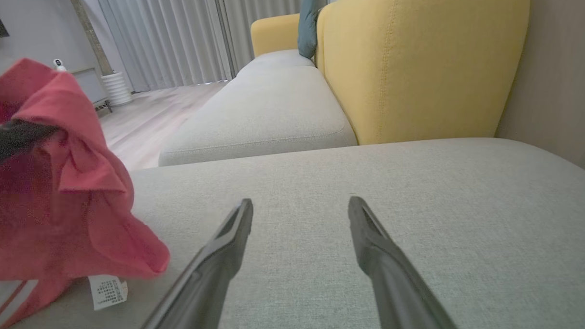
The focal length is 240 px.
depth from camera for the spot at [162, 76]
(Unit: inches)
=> It's 146.3 in away.
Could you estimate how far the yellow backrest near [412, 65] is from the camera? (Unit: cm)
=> About 48.3 cm from the camera.
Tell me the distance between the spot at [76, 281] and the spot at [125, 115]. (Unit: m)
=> ~2.897 m
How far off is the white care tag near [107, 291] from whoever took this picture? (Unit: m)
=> Roughly 0.209 m.
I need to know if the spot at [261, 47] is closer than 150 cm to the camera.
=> No
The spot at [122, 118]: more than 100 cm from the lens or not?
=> Yes
